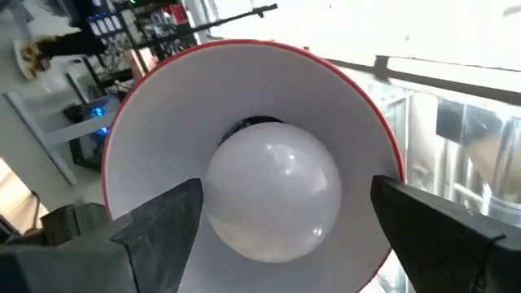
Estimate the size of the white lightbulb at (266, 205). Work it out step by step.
Physical size ≈ 5.8 cm
Endpoints: (246, 256), (299, 128)
Size in pixels = √((299 − 246)² + (256 − 128)²) = 139 px
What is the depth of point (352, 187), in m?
0.12
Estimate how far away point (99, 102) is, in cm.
205.4
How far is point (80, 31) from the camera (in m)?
1.50
